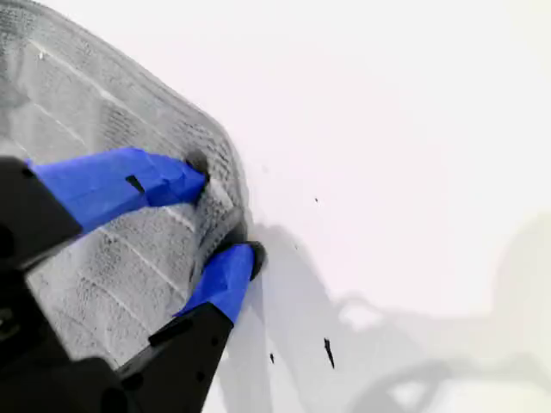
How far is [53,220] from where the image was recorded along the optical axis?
0.264 feet

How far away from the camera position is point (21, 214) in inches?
2.99

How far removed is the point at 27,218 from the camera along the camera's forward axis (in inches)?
3.01
